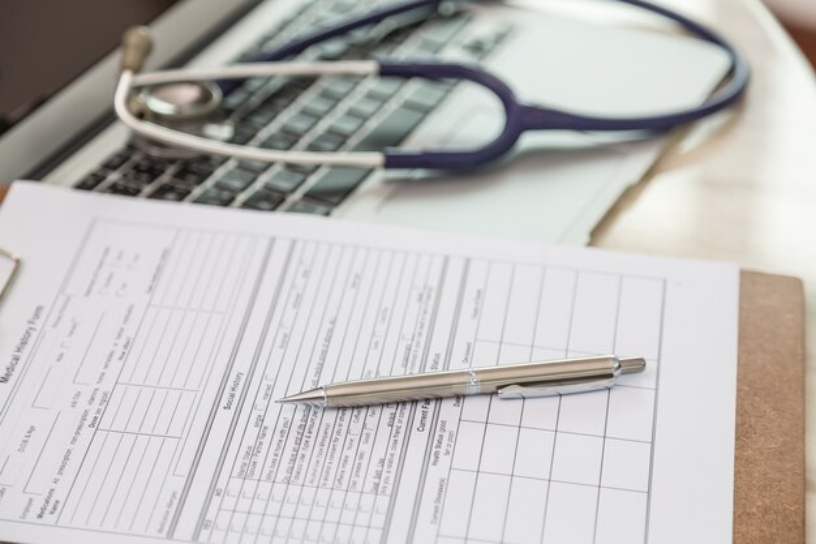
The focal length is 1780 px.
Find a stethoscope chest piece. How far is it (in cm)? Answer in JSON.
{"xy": [179, 101], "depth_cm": 83.2}
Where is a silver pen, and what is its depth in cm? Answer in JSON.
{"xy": [476, 381], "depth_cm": 68.3}
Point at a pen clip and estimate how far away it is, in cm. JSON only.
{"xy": [553, 388], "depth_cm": 68.6}
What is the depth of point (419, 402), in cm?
68.5
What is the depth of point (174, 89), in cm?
83.9
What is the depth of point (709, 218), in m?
0.78
